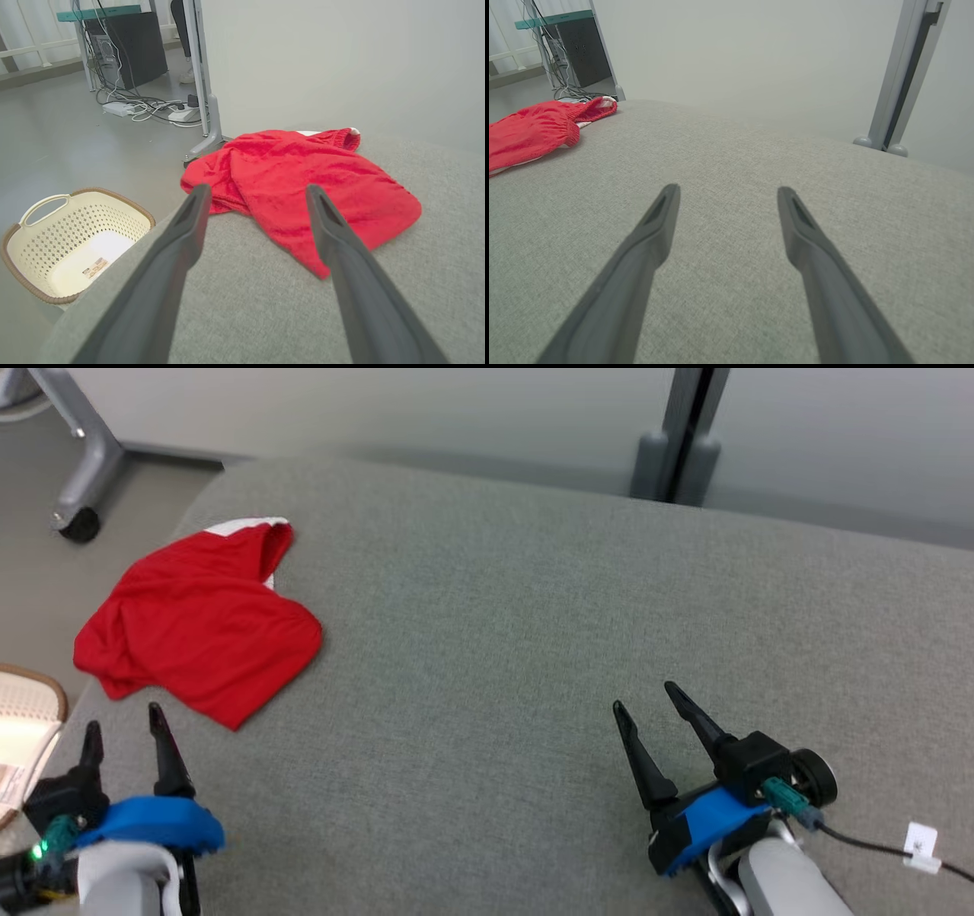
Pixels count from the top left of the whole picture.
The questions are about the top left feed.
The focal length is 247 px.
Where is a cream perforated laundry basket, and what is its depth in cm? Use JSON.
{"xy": [76, 242], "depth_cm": 66.2}
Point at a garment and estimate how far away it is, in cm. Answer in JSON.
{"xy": [279, 182], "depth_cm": 25.7}
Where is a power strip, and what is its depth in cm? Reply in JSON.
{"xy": [119, 108], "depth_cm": 157.2}
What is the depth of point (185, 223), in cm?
8.3
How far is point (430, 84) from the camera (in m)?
0.563
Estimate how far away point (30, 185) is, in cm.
102.6
